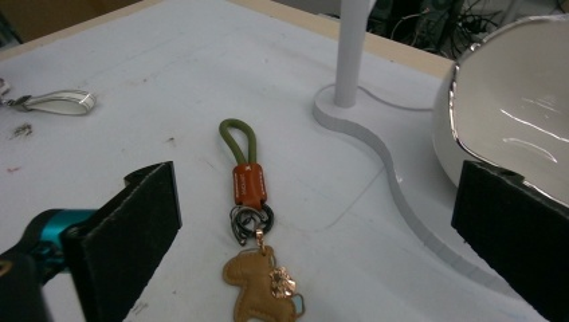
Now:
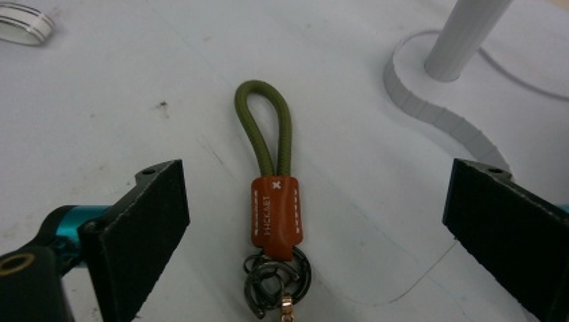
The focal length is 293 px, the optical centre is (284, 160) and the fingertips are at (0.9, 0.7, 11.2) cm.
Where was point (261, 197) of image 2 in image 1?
[238, 176]
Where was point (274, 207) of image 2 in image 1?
[247, 180]
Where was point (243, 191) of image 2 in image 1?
[227, 180]
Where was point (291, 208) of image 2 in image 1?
[258, 181]
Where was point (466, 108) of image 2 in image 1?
[359, 119]
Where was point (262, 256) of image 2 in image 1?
[241, 207]
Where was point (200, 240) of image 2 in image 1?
[200, 211]
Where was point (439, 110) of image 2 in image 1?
[344, 122]
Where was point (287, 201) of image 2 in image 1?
[255, 177]
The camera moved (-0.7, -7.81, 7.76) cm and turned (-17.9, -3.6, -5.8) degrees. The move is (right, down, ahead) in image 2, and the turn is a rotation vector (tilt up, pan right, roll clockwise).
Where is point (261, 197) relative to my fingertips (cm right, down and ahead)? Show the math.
Match in image 1: (238, 176)
Lens distortion: small
Without the rotation = (238, 176) rotated by (17.9, 3.6, 5.8) degrees = (259, 79)
Disparity in y = 79 − 197 = -118 px
Pixels from centre = 79 − 160 = -81 px
Depth = (focal length × move down − pixels from centre × move ahead) ÷ disparity = (293 × (-7.81) − (-81) × 7.76) ÷ (-118) = (-2288.33 − (-628.56)) ÷ (-118) = -1659.77 ÷ (-118) = 14.1 cm
Right of the camera = (x − centre x) × depth ÷ focal length = (261 − 284) × 14.1 ÷ 293 = -1.1 cm
Down from the camera = (y − centre y) × depth ÷ focal length = (197 − 160) × 14.1 ÷ 293 = 1.8 cm
From the fingertips = (right, down, depth) − fingertips = (-1.1, 1.8, 14.1) − (0.9, 0.7, 11.2) = (-2.0, 1.1, 2.9) cm
Is that point where the fingertips would close? no
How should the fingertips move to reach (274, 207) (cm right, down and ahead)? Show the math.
Match in image 1: (247, 180)
Lens distortion: small
Without the rotation = (247, 180) rotated by (17.9, 3.6, 5.8) degrees = (268, 84)
Disparity in y = 84 − 207 = -123 px
Pixels from centre = 84 − 160 = -76 px
Depth = (focal length × move down − pixels from centre × move ahead) ÷ disparity = (293 × (-7.81) − (-76) × 7.76) ÷ (-123) = (-2288.33 − (-589.76)) ÷ (-123) = -1698.57 ÷ (-123) = 13.8 cm
Right of the camera = (x − centre x) × depth ÷ focal length = (274 − 284) × 13.8 ÷ 293 = -0.5 cm
Down from the camera = (y − centre y) × depth ÷ focal length = (207 − 160) × 13.8 ÷ 293 = 2.2 cm
From the fingertips = (right, down, depth) − fingertips = (-0.5, 2.2, 13.8) − (0.9, 0.7, 11.2) = (-1.4, 1.5, 2.6) cm
Is that point where the fingertips would close? no
